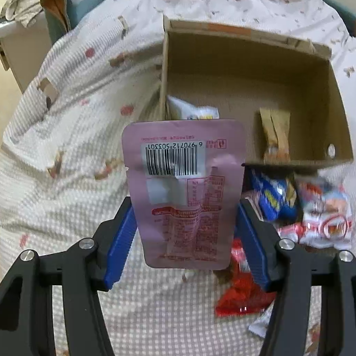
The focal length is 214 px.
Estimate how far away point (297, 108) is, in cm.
35.6
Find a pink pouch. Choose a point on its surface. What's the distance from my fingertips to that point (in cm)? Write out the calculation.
Where the fingertips would meet: pixel (185, 204), depth ≈ 13.1 cm
Pink pouch: pixel (183, 190), depth ≈ 10.2 cm
Ahead = object depth − fingertip depth = 10.2 − 13.1 = -2.9 cm
Right of the fingertips ≈ -0.1 cm
Down from the fingertips ≈ -1.5 cm
Distance = √(ahead² + right² + down²) = √((-2.9)² + (-0.1)² + (-1.5)²) = 3.3 cm
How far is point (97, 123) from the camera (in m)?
0.324
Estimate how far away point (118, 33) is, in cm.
44.3
